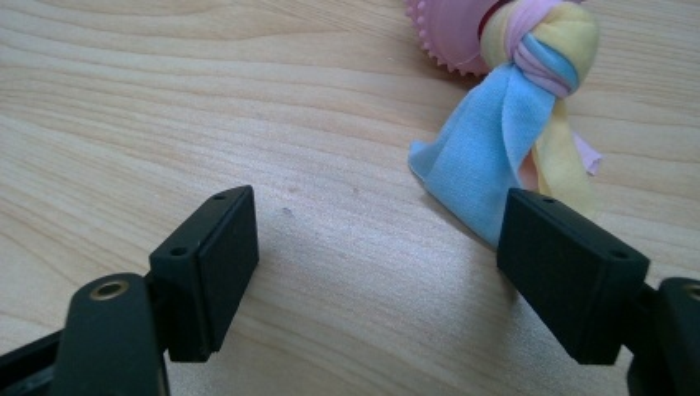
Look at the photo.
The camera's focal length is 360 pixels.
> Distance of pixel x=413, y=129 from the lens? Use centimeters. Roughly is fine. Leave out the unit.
13
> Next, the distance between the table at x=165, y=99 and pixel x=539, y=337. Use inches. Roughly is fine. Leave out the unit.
6
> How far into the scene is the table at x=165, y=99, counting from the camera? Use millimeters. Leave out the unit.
132
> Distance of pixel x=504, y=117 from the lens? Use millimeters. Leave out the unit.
96
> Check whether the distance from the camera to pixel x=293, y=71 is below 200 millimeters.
yes
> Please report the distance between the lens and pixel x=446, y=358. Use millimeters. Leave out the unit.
91
